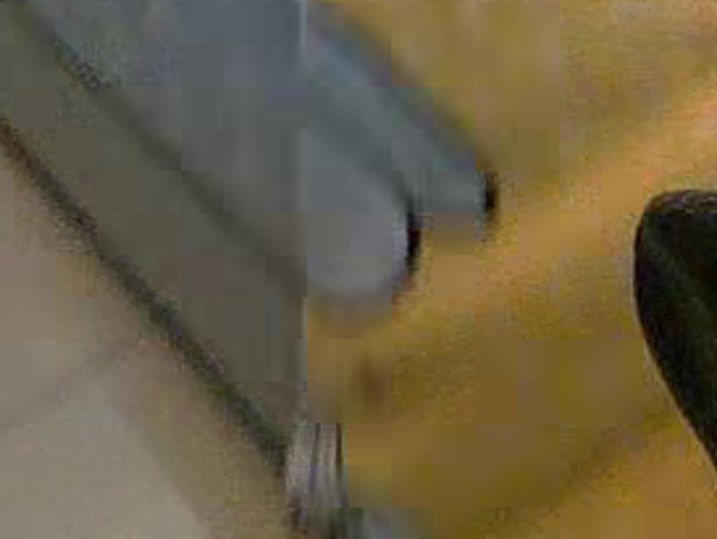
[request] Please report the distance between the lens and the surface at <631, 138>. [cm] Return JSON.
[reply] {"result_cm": 26.9}
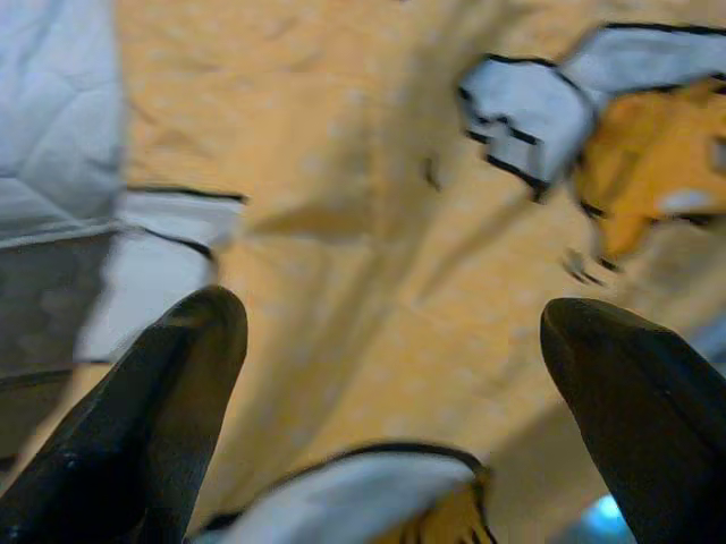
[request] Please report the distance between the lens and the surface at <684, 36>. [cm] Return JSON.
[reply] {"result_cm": 29.9}
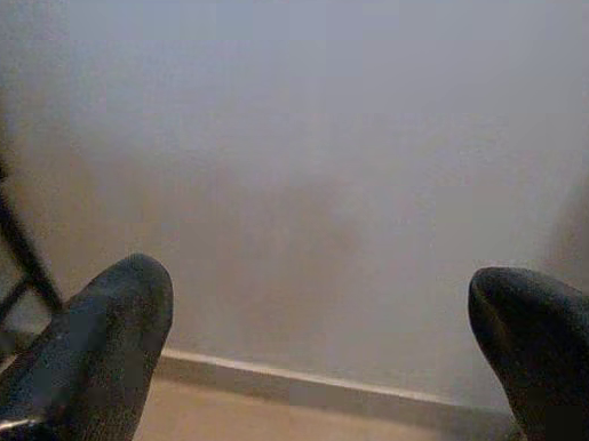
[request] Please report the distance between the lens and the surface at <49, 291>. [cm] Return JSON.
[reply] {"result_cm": 69.1}
